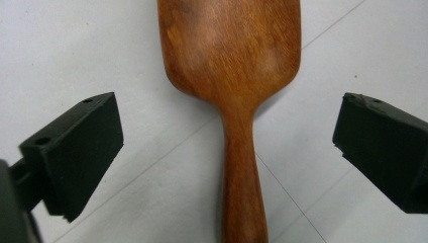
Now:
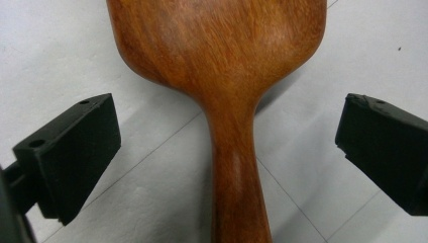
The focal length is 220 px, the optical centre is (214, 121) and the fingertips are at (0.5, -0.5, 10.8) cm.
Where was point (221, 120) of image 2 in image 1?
[232, 121]
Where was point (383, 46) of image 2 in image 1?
[344, 73]
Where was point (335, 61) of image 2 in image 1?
[311, 83]
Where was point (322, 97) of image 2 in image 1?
[302, 109]
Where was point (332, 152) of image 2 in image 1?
[313, 149]
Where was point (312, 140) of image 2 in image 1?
[295, 140]
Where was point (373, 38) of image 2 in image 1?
[338, 68]
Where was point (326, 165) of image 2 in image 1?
[304, 158]
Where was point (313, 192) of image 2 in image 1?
[295, 178]
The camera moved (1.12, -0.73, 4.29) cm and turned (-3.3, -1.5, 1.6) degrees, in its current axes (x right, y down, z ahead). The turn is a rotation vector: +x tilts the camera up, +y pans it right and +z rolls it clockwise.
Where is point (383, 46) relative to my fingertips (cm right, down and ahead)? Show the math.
In image 1: (344, 73)
Lens distortion: small
With the camera's turn undone = (344, 73) rotated by (3.3, 1.5, -1.6) degrees = (352, 55)
Parallax in x = 352 - 383 = -31 px
Pixels from centre = 352 - 214 = 138 px
Depth = (focal length × move right - pixels from centre × move ahead) / parallax = (220 × 1.12 - 138 × 4.29) / (-31) = (246.4 - 592.02) / (-31) = -345.62 / (-31) = 11.1 cm
Right of the camera = (x - centre x) × depth / focal length = (383 - 214) × 11.1 / 220 = 8.5 cm
Down from the camera = (y - centre y) × depth / focal length = (46 - 121) × 11.1 / 220 = -3.8 cm
From the fingertips = (right, down, depth) - fingertips = (8.5, -3.8, 11.1) - (0.5, -0.5, 10.8) = (8.0, -3.3, 0.3) cm
Between the fingers? no
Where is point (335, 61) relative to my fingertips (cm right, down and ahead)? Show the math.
In image 1: (311, 83)
Lens distortion: small
With the camera's turn undone = (311, 83) rotated by (3.3, 1.5, -1.6) degrees = (318, 66)
Parallax in x = 318 - 335 = -17 px
Pixels from centre = 318 - 214 = 104 px
Depth = (focal length × move right - pixels from centre × move ahead) / parallax = (220 × 1.12 - 104 × 4.29) / (-17) = (246.4 - 446.16) / (-17) = -199.76 / (-17) = 11.8 cm
Right of the camera = (x - centre x) × depth / focal length = (335 - 214) × 11.8 / 220 = 6.5 cm
Down from the camera = (y - centre y) × depth / focal length = (61 - 121) × 11.8 / 220 = -3.2 cm
From the fingertips = (right, down, depth) - fingertips = (6.5, -3.2, 11.8) - (0.5, -0.5, 10.8) = (6.0, -2.7, 1.0) cm
Between the fingers? no
